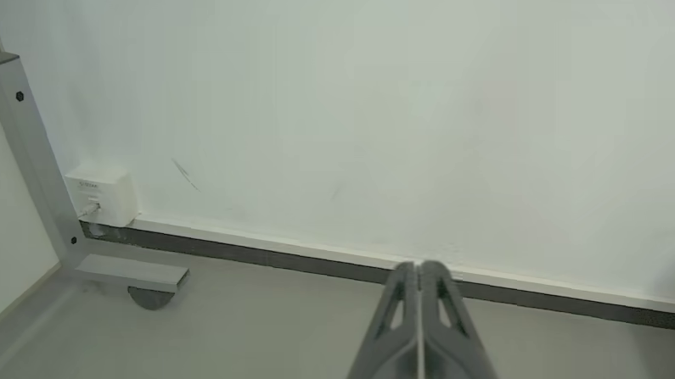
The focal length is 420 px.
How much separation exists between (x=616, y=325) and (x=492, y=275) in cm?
27.9

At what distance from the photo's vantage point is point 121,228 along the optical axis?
0.83 metres

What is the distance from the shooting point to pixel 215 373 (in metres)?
0.62

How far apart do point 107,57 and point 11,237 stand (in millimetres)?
292

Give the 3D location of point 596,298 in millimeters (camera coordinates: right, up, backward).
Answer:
(484, -202, -696)

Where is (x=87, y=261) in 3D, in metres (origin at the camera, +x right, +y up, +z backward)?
(-0.396, -0.117, -0.714)

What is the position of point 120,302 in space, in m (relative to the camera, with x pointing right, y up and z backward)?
(-0.364, -0.192, -0.740)

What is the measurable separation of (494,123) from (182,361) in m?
0.59

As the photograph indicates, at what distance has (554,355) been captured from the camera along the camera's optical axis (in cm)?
65.0

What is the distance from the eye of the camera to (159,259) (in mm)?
826

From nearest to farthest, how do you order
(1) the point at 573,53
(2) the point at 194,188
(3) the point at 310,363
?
(1) the point at 573,53
(3) the point at 310,363
(2) the point at 194,188

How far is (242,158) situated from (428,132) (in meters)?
0.31

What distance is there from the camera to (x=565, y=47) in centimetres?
53.8

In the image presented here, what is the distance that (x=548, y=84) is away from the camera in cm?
56.3

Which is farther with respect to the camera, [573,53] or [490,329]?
[490,329]

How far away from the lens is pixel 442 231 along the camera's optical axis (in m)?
0.71

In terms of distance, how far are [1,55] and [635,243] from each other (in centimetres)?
95.8

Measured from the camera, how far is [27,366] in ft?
2.06

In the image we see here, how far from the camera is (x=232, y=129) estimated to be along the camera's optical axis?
27.92 inches

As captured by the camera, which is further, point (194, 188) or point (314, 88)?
point (194, 188)

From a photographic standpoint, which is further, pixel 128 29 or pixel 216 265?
pixel 216 265

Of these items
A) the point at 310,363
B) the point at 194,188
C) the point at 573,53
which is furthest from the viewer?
the point at 194,188

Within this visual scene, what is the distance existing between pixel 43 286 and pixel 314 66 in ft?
1.77
